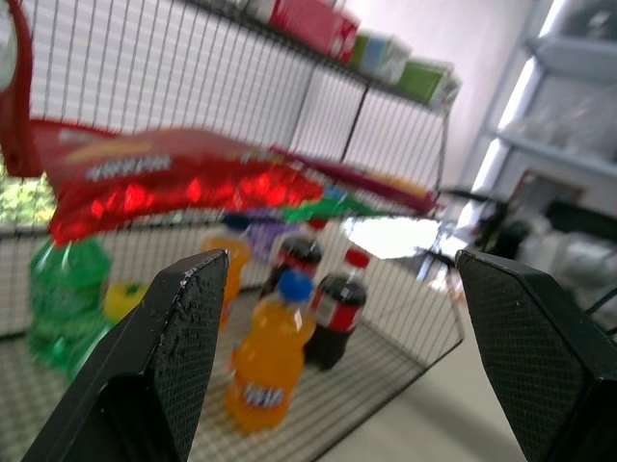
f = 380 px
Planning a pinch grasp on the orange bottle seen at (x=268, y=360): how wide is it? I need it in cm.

5.3 centimetres

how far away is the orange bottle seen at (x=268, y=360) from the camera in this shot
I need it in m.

0.304 metres

